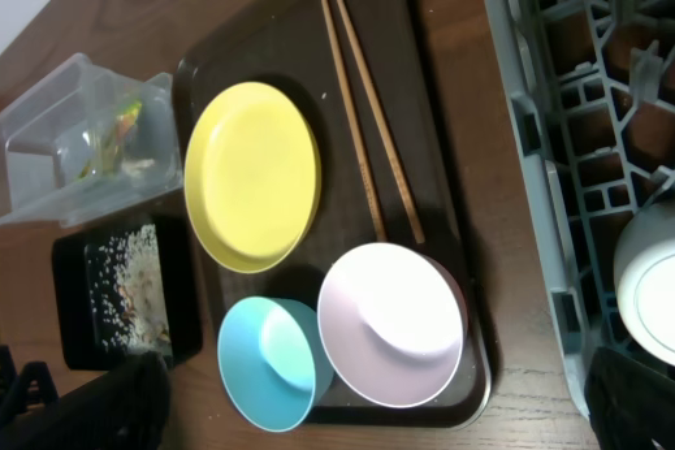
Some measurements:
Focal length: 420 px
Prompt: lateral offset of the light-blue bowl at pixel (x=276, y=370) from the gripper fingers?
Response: left by 3.8 in

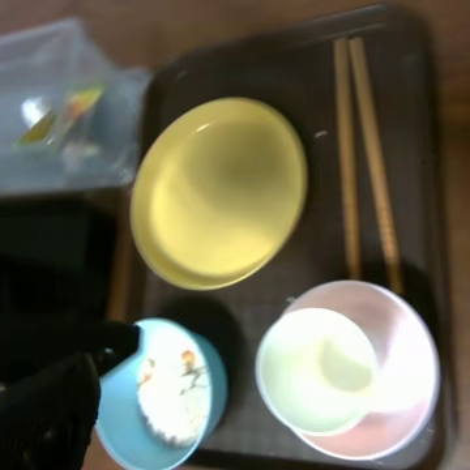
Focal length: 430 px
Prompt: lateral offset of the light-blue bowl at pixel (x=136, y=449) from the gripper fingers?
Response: left by 5.5 in

